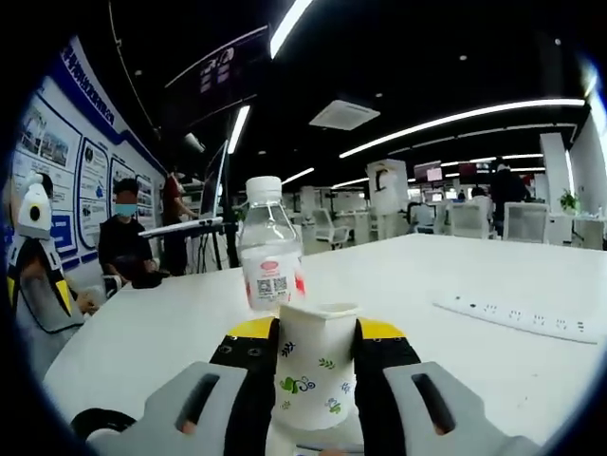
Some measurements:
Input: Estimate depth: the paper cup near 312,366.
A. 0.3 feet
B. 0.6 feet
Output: A
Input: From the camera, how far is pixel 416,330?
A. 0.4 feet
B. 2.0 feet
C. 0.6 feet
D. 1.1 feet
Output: C
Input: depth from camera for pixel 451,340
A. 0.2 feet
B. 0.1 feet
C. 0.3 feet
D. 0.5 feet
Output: D
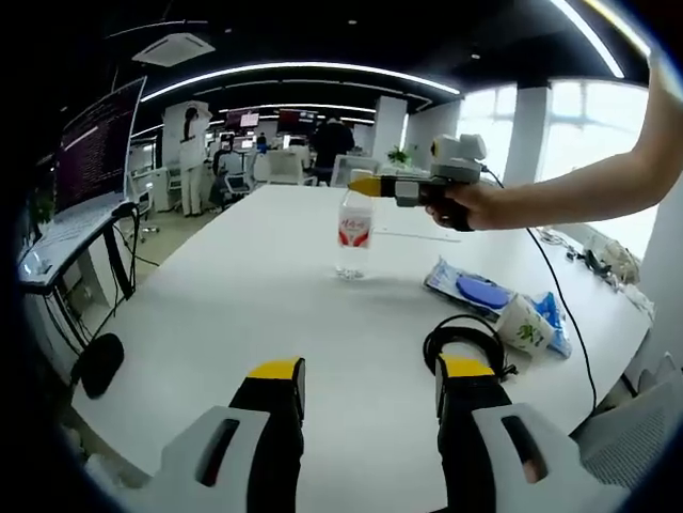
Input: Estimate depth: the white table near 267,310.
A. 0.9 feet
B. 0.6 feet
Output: A
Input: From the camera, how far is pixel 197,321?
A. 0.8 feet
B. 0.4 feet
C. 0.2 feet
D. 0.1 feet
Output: A
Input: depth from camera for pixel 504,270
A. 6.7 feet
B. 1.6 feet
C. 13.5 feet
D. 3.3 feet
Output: B
